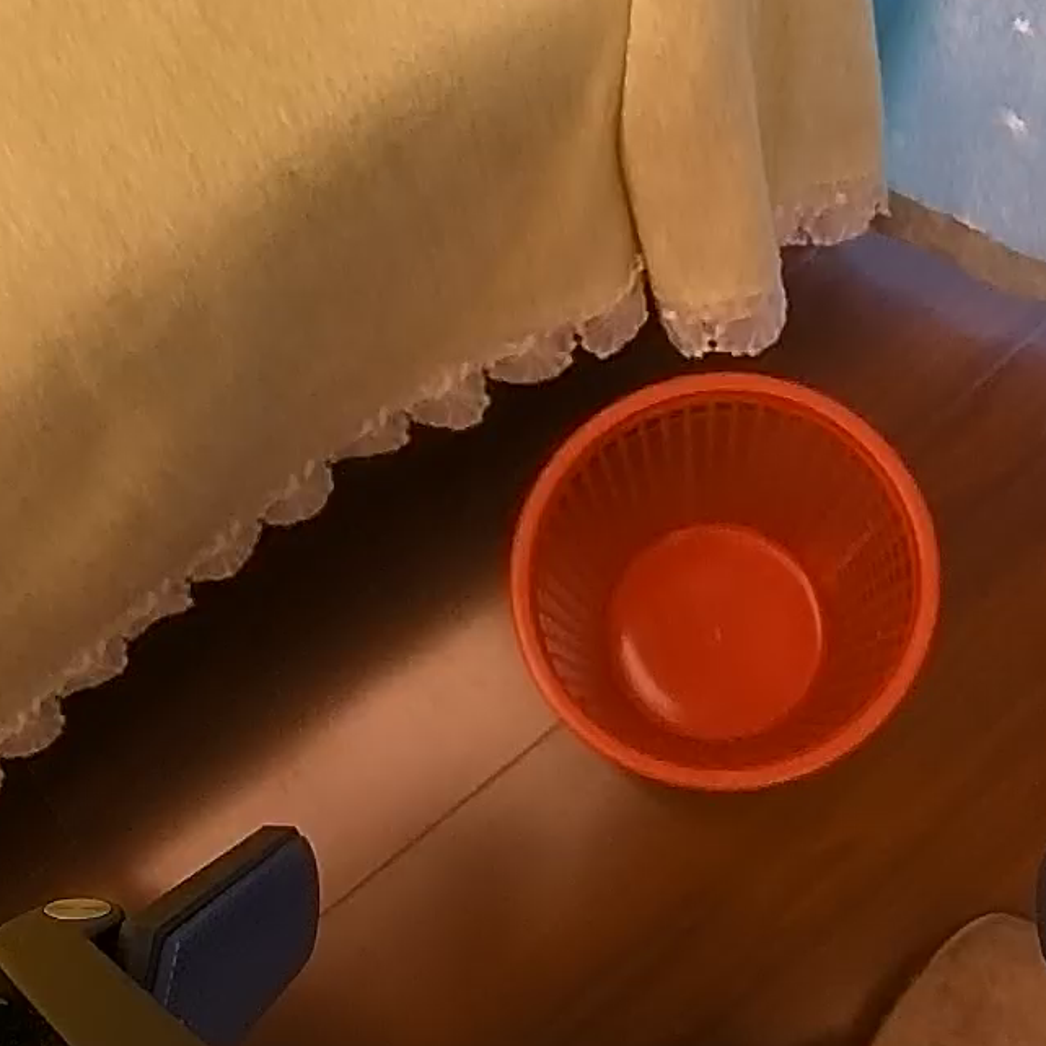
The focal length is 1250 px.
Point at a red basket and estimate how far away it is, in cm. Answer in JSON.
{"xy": [720, 575], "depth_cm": 87.9}
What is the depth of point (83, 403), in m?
0.48
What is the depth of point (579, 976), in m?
0.84
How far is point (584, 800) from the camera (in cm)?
86.1
